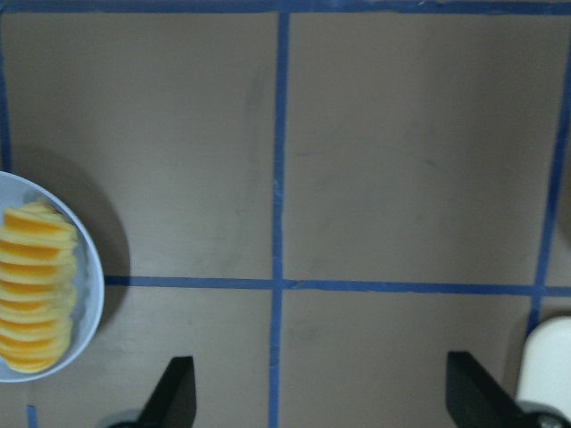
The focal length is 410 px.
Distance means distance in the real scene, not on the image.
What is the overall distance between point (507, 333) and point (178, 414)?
0.354m

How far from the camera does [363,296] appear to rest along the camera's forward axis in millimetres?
381

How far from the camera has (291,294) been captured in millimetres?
384

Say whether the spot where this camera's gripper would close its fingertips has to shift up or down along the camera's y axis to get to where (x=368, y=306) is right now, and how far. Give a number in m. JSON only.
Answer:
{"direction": "down", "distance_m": 0.028}

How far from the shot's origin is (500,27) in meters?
0.332

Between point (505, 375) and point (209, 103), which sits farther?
point (505, 375)

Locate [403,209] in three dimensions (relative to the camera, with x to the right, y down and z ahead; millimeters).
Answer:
(99, -2, 364)

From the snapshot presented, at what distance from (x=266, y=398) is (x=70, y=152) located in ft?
0.969

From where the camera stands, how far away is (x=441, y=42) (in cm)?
33.6

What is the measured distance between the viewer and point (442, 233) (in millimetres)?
367

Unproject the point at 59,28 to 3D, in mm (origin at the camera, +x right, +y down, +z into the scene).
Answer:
(-195, -154, 346)

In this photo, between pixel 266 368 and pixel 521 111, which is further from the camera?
pixel 266 368

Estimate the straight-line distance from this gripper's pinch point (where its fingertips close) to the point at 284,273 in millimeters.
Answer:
221

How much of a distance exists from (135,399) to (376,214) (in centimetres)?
30.1

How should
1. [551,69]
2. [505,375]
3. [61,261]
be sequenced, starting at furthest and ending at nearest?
[505,375] > [61,261] > [551,69]

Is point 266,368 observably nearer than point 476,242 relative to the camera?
No

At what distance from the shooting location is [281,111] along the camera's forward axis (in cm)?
35.2

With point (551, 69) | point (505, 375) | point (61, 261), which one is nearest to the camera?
point (551, 69)

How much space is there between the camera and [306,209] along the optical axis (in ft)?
1.206

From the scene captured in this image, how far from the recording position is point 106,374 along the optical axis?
0.409 meters

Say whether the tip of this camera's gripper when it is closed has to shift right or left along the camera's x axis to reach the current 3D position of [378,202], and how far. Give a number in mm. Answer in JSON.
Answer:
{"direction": "right", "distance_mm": 67}

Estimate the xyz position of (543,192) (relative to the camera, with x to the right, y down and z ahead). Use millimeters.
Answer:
(219, -17, 356)

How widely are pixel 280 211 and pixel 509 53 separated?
9.07 inches

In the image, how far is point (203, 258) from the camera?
380 millimetres

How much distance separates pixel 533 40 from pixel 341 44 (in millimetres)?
155

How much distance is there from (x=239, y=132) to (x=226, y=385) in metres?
0.245

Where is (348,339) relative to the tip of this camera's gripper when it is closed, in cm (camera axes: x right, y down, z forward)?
(4.4, 6.1, 23.0)
